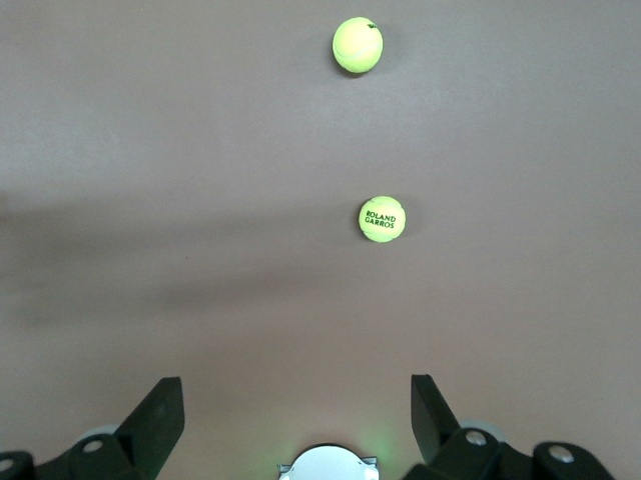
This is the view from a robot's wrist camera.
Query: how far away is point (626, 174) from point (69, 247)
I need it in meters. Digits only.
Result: 0.889
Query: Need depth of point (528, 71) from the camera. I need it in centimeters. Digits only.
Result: 55.6
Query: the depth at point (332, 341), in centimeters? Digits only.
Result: 66.6
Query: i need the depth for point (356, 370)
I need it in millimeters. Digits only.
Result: 679
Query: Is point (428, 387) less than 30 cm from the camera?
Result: Yep
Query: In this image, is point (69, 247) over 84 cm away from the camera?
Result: Nope
